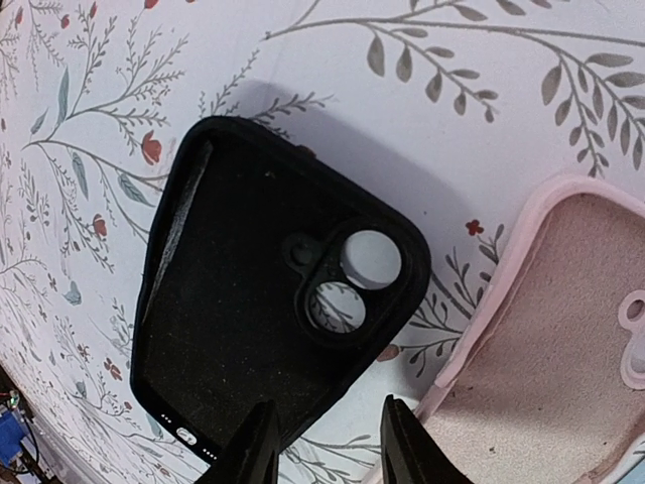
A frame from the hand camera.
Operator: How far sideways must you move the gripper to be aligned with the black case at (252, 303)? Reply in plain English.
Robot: 2.4 cm to the left, more or less.
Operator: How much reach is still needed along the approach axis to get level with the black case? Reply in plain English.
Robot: 2.4 cm forward.
